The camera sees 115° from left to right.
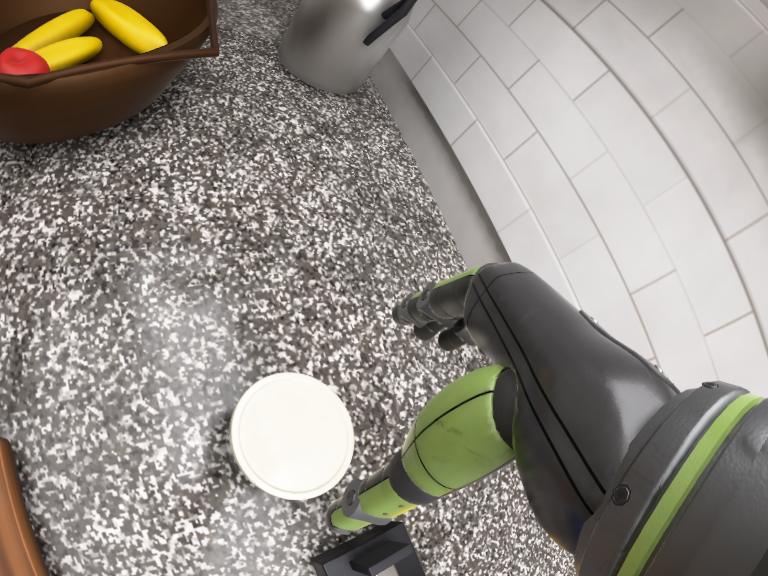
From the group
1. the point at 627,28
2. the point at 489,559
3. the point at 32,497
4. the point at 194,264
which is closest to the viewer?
the point at 32,497

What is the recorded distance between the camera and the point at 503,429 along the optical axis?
0.294 ft

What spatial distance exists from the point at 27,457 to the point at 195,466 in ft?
0.538

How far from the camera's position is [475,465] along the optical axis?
94mm

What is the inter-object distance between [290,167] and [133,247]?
255 mm

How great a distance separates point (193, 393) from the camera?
32.3cm

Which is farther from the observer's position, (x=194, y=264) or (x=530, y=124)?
(x=530, y=124)

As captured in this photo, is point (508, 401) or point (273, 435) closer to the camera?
point (508, 401)

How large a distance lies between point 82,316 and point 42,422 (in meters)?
0.110

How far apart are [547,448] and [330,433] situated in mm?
256

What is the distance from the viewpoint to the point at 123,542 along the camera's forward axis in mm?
222

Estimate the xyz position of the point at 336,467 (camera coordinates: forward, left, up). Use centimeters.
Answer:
(28.6, 3.9, -14.6)

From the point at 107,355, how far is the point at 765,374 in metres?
0.813

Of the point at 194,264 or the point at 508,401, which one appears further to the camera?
the point at 194,264

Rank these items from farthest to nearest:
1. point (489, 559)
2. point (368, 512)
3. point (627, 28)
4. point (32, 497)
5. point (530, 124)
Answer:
point (530, 124), point (627, 28), point (489, 559), point (32, 497), point (368, 512)

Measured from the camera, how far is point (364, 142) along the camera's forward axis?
642mm

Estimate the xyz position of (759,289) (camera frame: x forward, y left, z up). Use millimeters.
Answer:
(351, -527, -2)

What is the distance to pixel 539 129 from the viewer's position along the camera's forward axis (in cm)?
60.6

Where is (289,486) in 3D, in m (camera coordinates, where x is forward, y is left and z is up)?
(0.258, 0.072, -0.151)

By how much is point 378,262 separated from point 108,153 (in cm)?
39.3

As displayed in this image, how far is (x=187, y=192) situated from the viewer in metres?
0.410

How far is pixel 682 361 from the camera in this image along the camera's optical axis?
454 mm

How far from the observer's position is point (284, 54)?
0.605 metres
